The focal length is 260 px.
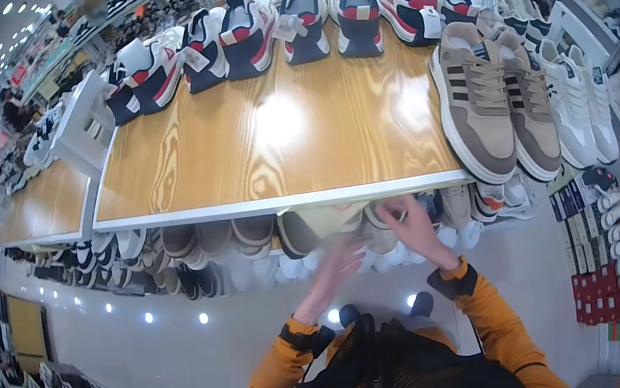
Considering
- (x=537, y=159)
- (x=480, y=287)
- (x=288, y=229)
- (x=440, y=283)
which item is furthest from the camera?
(x=288, y=229)

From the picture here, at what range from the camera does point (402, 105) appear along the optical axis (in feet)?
1.278

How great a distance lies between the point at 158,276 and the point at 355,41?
1.316 m

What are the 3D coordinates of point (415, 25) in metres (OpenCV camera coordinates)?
(0.194, -0.316, 0.385)

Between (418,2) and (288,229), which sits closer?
(418,2)

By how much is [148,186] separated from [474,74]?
1.887 feet

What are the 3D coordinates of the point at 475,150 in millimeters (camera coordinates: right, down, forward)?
(223, -56, 297)

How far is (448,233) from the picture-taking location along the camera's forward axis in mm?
953

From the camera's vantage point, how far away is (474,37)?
323mm

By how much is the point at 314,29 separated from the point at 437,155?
12.54 inches

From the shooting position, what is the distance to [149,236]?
28.10 inches

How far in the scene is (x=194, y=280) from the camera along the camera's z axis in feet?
3.575

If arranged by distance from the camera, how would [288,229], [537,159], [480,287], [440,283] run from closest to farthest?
[537,159] → [480,287] → [440,283] → [288,229]

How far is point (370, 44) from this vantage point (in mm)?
406

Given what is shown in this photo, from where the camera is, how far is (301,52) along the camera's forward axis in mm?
434

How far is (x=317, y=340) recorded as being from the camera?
1.457 ft

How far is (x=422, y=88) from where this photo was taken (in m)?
0.398

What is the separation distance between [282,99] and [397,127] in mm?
204

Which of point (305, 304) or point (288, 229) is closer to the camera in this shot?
point (305, 304)

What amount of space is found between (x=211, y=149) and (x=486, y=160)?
427mm

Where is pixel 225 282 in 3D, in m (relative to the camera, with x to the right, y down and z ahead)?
(-0.407, 0.421, 1.150)

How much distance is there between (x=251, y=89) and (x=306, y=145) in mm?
171
